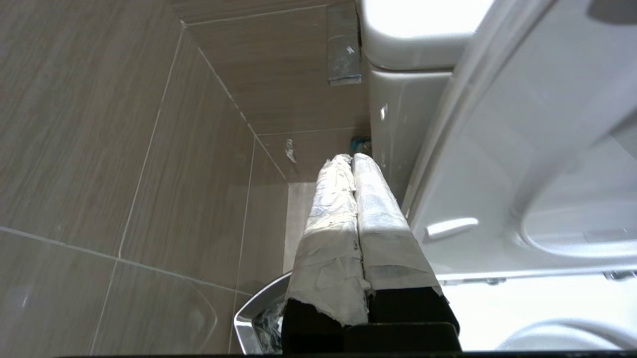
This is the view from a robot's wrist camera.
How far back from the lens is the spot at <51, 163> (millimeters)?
306 millimetres
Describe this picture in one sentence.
A gripper with its fingers wrapped in pale, wrinkled material reaches into a narrow gap between a tiled wall and glossy white bathroom fixtures, which look like a toilet with its lid up.
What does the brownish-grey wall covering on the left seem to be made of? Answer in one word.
Tile
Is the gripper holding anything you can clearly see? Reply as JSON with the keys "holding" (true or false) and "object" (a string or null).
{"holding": false, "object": null}
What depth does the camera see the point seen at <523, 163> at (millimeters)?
219 millimetres
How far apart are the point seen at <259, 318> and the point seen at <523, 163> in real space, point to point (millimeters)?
532 millimetres
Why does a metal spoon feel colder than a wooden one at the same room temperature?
Metal conducts heat away from your hand faster than wood does.
